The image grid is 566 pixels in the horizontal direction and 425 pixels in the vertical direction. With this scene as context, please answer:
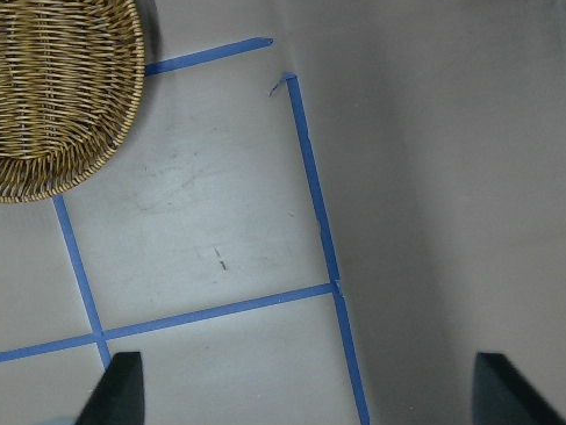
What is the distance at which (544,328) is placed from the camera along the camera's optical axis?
537 mm

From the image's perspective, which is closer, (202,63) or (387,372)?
(202,63)

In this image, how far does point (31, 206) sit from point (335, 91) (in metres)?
0.30

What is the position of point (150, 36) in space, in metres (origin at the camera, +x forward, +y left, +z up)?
(0.467, 0.118, 0.157)

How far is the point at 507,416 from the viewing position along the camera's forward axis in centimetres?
12.9

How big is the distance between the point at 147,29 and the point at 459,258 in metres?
0.36

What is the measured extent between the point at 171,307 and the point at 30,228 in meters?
0.15

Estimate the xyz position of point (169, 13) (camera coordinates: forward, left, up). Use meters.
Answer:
(0.463, 0.101, 0.176)

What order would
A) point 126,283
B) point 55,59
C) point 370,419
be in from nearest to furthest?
point 55,59, point 126,283, point 370,419

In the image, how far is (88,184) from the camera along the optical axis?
494 mm

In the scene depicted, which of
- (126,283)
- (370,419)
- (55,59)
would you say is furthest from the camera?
(370,419)

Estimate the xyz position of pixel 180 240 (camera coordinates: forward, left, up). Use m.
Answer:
(0.509, 0.097, -0.027)

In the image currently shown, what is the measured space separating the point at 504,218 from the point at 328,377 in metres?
0.23

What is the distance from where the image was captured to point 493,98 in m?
0.49

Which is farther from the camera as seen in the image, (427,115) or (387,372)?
(387,372)

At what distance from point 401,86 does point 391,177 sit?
0.08 meters

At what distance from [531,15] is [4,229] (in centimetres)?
51.9

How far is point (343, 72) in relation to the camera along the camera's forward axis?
1.573ft

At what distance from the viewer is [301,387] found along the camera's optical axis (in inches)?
21.43

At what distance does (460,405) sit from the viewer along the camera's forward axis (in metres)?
0.55

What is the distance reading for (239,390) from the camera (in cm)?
54.4

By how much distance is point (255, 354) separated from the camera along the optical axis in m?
0.54

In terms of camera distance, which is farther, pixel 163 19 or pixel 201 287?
pixel 201 287
